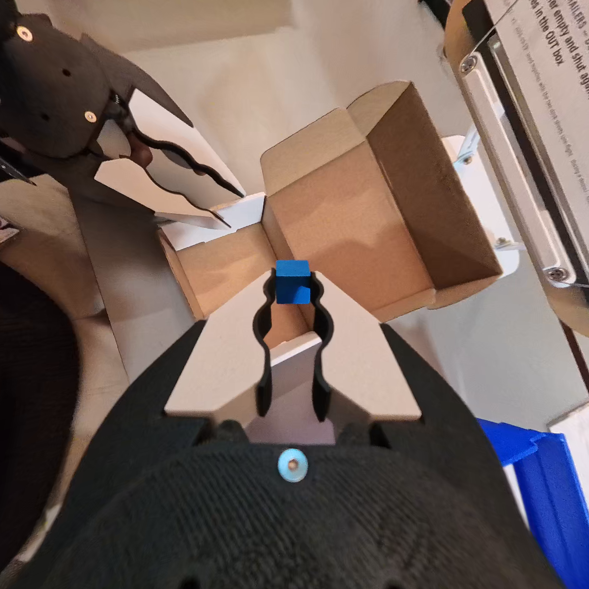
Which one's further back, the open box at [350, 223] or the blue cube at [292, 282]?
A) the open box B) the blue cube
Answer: A) the open box
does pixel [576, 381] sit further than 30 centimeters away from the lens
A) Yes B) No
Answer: A) Yes
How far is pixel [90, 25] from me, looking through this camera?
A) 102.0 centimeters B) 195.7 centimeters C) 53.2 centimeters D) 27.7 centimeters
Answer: D) 27.7 centimeters
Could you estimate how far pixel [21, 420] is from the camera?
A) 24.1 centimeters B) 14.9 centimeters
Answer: A) 24.1 centimeters
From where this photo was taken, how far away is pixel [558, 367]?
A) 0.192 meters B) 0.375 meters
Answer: B) 0.375 meters
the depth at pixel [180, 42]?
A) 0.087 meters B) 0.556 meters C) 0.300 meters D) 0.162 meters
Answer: C) 0.300 meters
